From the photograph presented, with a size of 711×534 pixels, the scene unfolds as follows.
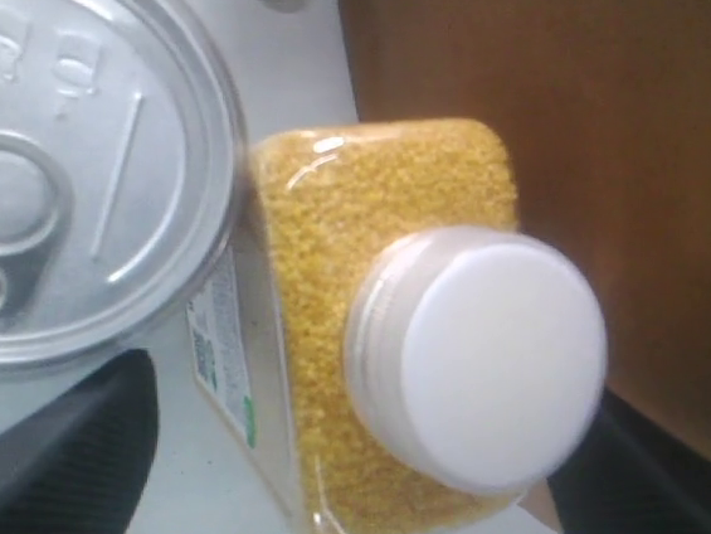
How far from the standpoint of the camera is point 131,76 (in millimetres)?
109

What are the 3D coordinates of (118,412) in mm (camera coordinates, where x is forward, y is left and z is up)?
(102, 38, -23)

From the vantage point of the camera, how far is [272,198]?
0.109 meters

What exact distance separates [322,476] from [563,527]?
0.153 feet

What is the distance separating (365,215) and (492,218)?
2.7 cm

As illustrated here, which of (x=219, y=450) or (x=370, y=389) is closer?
(x=370, y=389)

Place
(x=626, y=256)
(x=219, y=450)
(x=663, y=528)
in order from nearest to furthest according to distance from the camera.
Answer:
(x=663, y=528), (x=626, y=256), (x=219, y=450)

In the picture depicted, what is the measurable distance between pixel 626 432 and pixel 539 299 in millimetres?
24

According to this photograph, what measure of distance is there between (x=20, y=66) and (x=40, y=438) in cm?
6.0

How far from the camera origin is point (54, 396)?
0.213 meters

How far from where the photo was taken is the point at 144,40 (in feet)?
0.359

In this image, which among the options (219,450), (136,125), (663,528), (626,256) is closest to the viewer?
(663,528)

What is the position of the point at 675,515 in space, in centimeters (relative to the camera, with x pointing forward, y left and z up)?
(8.2, -4.2, -3.2)

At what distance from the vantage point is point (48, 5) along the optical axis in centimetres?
10.4

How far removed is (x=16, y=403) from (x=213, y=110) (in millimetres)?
148

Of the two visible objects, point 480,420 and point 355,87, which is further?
point 355,87

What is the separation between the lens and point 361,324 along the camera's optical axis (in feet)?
0.333

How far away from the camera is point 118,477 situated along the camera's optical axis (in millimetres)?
104

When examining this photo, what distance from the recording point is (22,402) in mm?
209

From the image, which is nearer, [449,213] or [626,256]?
[449,213]

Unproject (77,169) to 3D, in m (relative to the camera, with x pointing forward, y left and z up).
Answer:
(0.107, 0.048, 0.017)

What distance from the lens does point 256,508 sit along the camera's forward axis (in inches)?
9.50

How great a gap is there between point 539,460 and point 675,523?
2.0 centimetres
